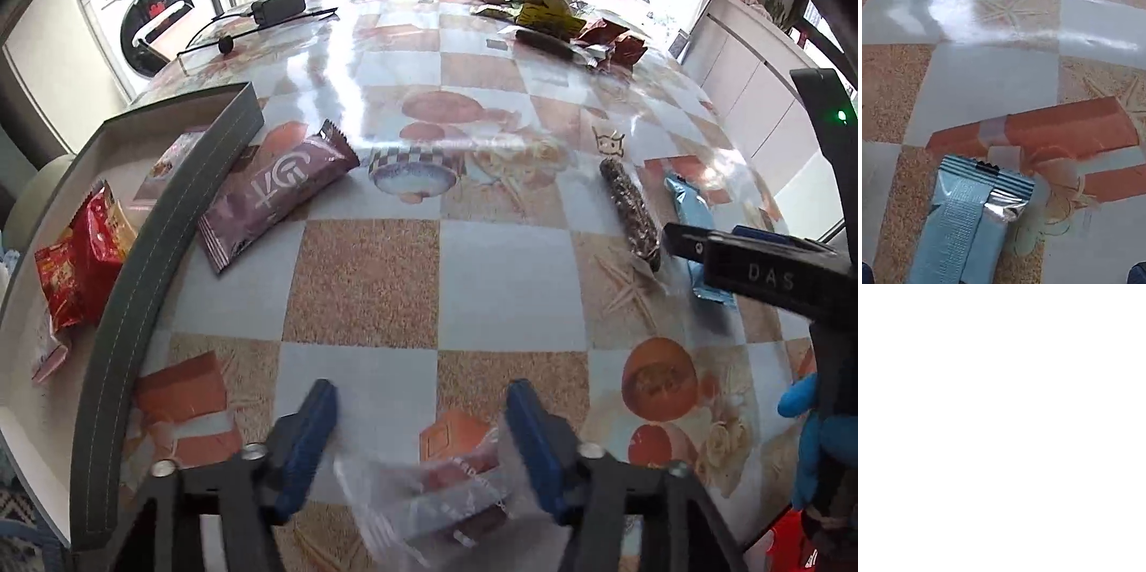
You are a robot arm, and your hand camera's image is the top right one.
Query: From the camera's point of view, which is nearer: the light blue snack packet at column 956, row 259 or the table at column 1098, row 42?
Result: That's the light blue snack packet.
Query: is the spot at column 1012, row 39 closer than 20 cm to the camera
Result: Yes
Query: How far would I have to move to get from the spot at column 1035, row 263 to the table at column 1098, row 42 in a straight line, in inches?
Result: Just about 5 in.
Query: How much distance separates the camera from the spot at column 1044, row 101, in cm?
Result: 14 cm or so.
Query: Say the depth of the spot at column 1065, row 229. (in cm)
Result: Approximately 12 cm.
